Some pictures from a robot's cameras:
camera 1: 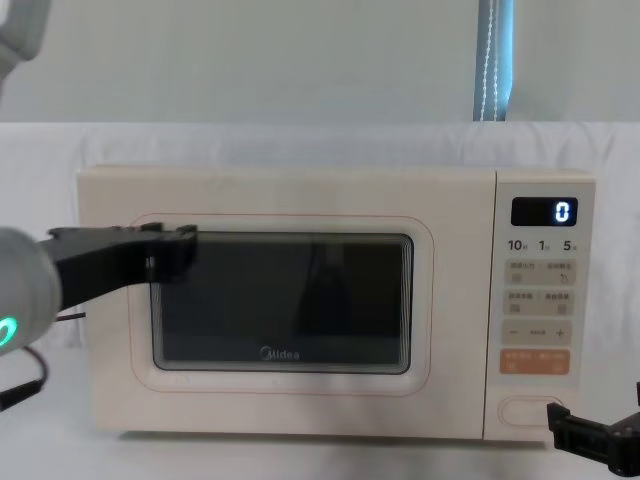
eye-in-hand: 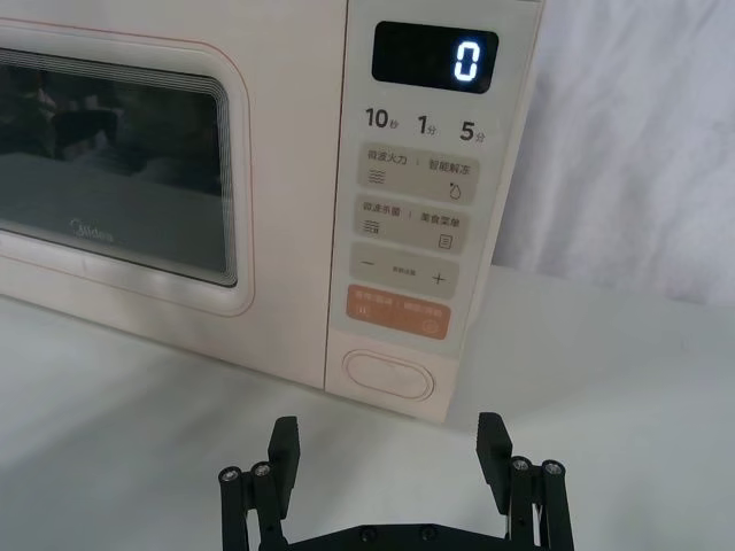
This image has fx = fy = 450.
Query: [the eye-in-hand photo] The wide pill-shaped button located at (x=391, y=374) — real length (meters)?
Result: 0.057
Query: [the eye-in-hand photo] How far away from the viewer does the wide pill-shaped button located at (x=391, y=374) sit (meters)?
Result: 0.273
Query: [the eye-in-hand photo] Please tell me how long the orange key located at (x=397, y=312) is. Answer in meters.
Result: 0.058
